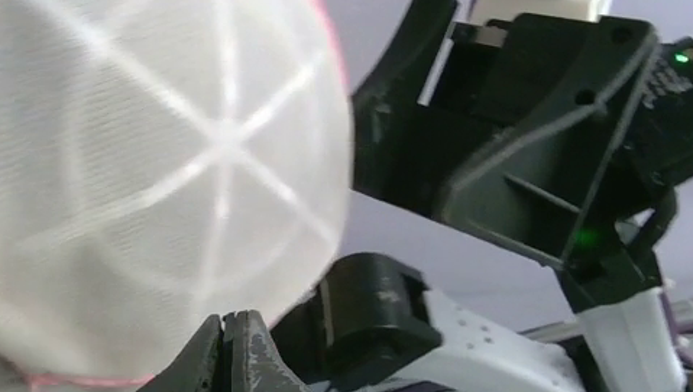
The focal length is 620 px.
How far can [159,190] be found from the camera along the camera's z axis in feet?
0.50

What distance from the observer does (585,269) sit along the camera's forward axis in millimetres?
388

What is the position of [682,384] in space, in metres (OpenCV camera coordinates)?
(0.268, 0.152, 0.531)

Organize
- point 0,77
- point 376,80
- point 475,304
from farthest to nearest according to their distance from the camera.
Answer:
point 475,304 > point 376,80 > point 0,77

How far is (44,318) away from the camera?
5.81 inches

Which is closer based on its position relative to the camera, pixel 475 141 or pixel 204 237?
pixel 204 237

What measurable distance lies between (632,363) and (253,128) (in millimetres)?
433

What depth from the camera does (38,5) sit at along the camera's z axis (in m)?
0.13

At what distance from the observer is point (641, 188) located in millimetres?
361

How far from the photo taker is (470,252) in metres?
0.77

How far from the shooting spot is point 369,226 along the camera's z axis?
75.9 cm

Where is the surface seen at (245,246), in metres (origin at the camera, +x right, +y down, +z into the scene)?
(-0.030, 0.015, 0.181)

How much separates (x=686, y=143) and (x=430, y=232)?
438 mm

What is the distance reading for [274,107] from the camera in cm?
17.6

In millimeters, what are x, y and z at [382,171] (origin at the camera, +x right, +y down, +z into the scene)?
(15, -11, 292)

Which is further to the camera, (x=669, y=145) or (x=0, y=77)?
(x=669, y=145)

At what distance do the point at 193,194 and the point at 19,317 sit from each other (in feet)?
0.17

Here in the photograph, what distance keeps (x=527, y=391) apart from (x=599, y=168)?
0.31 meters

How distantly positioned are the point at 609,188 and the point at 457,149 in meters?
0.13

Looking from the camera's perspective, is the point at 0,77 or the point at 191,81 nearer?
the point at 0,77

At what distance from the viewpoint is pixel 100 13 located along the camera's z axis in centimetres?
13.5

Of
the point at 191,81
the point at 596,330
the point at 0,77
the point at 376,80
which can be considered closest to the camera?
the point at 0,77

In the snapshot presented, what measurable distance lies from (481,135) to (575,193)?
50mm
